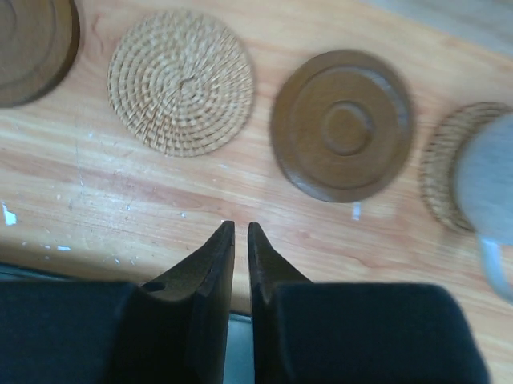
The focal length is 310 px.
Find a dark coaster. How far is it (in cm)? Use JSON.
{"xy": [342, 123], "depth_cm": 22.7}
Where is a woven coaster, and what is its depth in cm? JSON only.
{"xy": [180, 78], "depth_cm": 21.2}
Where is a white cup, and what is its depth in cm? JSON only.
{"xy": [483, 171], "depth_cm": 19.5}
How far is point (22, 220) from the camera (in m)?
0.22
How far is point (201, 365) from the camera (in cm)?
7.0
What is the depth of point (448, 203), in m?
0.24
